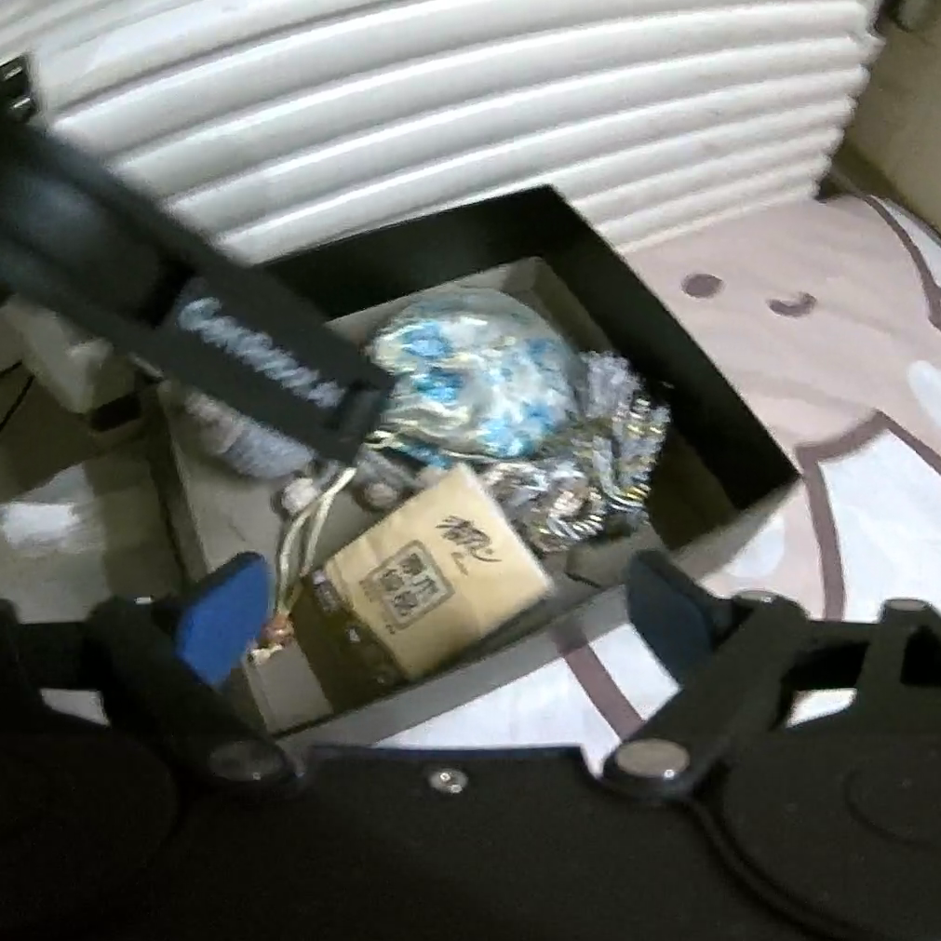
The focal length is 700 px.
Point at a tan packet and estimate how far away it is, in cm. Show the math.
Position in the image: (441, 570)
Edge pixels: (391, 514), (481, 639)
Span in pixels = √((481 - 391)² + (639 - 514)²) = 154 px
Physical span ≈ 5.3 cm
Distance from the camera = focal length · physical span / span in pixels = 700 · 5.3 / 154 = 24.1 cm
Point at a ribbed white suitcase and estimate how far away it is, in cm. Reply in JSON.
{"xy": [395, 36], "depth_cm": 21.4}
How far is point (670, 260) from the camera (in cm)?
37.4
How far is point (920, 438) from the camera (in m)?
0.304
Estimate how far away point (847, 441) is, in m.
0.303
